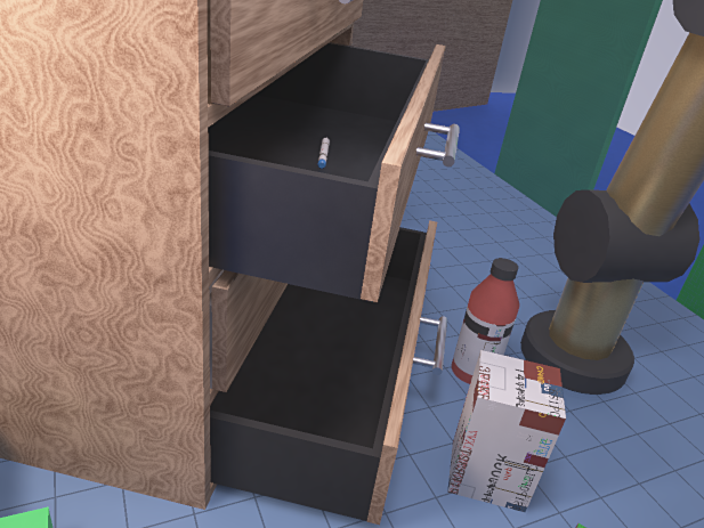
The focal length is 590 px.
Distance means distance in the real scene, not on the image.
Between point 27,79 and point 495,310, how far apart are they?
1.654ft

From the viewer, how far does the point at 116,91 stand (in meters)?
0.353

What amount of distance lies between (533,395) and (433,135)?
3.763 feet

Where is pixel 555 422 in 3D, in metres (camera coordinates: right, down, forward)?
(0.179, 0.140, 0.512)

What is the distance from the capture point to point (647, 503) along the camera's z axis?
601 mm

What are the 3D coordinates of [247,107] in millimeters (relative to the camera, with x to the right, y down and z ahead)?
(-132, -198, 748)

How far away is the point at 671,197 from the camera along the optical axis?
0.613 metres

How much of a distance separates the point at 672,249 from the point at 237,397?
20.22 inches

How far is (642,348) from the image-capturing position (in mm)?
841

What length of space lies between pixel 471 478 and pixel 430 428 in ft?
0.320

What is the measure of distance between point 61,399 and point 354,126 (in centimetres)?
45.0

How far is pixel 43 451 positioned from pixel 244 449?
189 millimetres

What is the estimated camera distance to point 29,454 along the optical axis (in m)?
0.548

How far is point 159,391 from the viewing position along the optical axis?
472mm

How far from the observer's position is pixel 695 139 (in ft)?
1.871

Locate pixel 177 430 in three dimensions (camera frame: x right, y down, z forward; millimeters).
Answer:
(-145, 139, 491)

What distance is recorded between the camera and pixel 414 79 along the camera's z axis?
29.46 inches

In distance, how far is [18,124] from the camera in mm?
377
